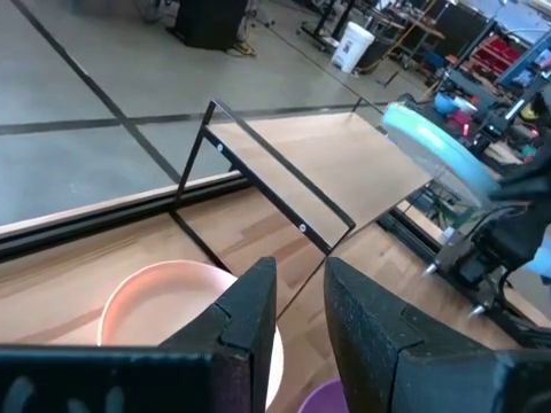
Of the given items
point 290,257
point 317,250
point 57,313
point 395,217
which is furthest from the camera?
point 395,217

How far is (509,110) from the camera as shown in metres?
1.732

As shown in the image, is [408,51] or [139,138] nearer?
[139,138]

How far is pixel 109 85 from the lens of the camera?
2.454 m

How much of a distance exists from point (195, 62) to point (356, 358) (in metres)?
3.704

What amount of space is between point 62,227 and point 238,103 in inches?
116.03

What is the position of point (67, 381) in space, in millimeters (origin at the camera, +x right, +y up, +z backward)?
(-20, -17, -35)

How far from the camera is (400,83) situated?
5.105 m

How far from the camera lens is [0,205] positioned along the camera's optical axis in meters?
1.408

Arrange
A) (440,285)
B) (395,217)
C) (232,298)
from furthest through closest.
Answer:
(395,217), (440,285), (232,298)

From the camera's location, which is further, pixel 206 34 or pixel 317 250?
pixel 206 34

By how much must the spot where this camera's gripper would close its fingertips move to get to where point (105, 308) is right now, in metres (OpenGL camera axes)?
(-0.169, -0.076, -0.236)

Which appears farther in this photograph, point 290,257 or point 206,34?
point 206,34

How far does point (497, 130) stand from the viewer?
5.758 feet

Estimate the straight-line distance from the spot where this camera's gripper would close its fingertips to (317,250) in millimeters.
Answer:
498

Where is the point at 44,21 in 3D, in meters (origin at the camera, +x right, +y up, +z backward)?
(-1.697, 1.361, -2.688)

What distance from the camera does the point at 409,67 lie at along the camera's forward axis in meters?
4.958

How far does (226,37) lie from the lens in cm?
389.3

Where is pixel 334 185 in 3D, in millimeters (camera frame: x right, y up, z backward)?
(73, 26, -459)

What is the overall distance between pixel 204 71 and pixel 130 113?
1260mm

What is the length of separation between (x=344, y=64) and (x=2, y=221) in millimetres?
4683

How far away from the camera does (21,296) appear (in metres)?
0.338

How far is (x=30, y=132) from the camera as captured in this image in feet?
5.855

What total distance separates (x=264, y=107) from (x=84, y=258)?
316.3cm

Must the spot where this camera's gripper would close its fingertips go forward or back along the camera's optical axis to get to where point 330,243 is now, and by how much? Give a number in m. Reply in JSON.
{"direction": "forward", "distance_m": 0.252}

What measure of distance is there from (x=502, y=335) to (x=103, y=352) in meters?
0.791

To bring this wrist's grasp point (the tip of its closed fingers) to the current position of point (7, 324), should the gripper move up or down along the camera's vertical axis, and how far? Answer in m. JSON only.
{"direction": "down", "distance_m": 0.082}
